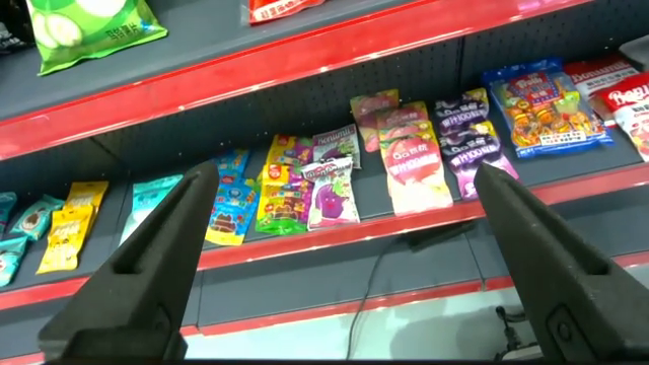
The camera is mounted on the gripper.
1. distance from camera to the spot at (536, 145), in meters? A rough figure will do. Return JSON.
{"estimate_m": 0.61}
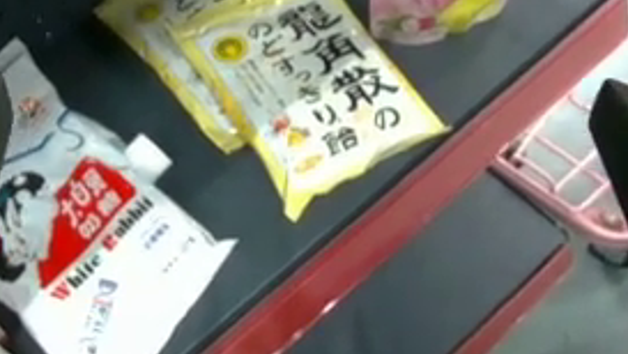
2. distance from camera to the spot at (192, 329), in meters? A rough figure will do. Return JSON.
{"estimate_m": 0.49}
